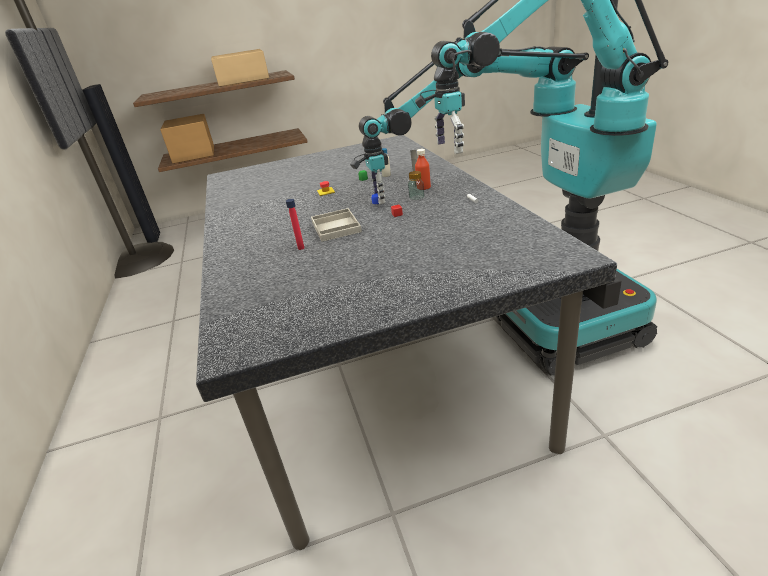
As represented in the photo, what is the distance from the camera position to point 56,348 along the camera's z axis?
2.256m

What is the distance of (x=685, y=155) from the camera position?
3.385 m

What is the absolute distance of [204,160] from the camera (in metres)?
3.477

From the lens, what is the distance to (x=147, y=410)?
6.889 ft

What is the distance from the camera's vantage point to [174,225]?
4.020 m

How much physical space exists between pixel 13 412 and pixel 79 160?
2.047 metres

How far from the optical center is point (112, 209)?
3.291 metres

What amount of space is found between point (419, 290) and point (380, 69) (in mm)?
3405

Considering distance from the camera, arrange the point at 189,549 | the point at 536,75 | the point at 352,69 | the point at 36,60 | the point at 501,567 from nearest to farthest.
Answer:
the point at 501,567, the point at 189,549, the point at 536,75, the point at 36,60, the point at 352,69

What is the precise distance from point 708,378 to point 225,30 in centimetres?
381.6

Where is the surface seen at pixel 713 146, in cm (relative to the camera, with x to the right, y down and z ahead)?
(219.9, -94.4, 316.3)

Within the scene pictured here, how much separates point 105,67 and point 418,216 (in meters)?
3.165

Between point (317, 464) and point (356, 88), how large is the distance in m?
3.335

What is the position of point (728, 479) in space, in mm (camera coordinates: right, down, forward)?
(1086, 604, 1495)

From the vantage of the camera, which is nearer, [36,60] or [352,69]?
[36,60]

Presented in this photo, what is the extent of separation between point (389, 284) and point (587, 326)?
987 millimetres

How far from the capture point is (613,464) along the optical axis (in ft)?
5.215

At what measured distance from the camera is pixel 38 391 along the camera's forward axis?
6.609 ft

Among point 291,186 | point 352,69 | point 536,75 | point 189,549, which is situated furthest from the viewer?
point 352,69

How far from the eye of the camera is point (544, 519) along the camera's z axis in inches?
57.41

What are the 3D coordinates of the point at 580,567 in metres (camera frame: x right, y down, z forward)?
(0.551, 0.783, 1.328)

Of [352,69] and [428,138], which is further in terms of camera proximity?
[428,138]

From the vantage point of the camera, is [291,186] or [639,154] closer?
[639,154]
